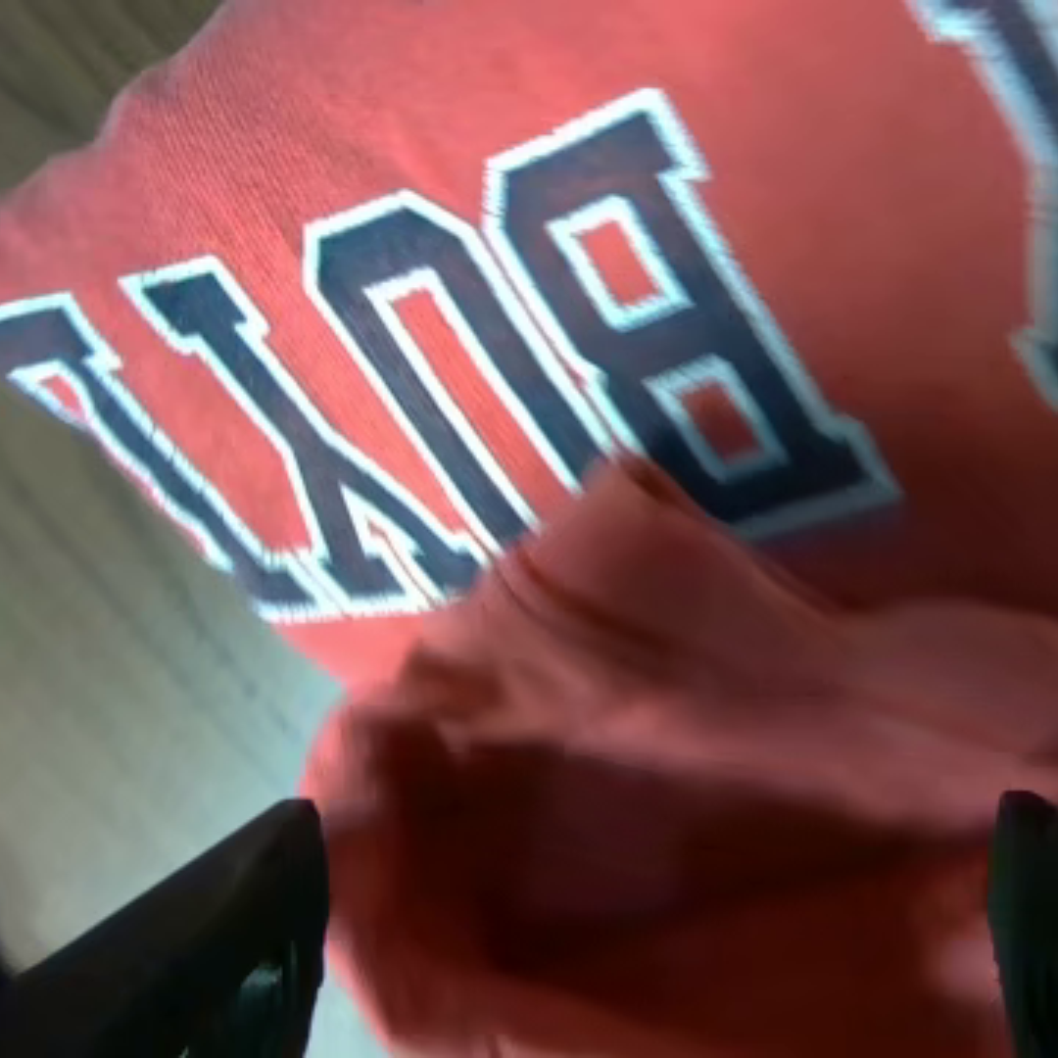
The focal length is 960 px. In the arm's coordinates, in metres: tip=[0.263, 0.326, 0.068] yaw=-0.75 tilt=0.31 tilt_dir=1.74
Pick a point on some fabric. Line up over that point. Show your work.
Fabric: pixel (668, 777)
Spot straight below the gripper: (705, 743)
Gap right in the image ≈ -0.005 m
Gap up in the image ≈ -0.006 m
Image right, in the arm's axes = (cos(yaw), sin(yaw)) = (cos(-0.75), sin(-0.75)) = (0.732, -0.682)
Image up, in the arm's axes = (-sin(yaw), cos(yaw)) = (0.682, 0.732)
Move = gap right × image right + gap up × image up = -0.005 × (0.732, -0.682) + (-0.006) × (0.682, 0.732) = (-0.008, -0.001) m
New position = tip + move = (0.263, 0.326) + (-0.008, -0.001) = (0.255, 0.325) m
Distance to move = √((-0.008)² + (-0.001)²) = 0.008 m
Already lined up (within 0.02 m)? 0.008 < 0.02, so yes
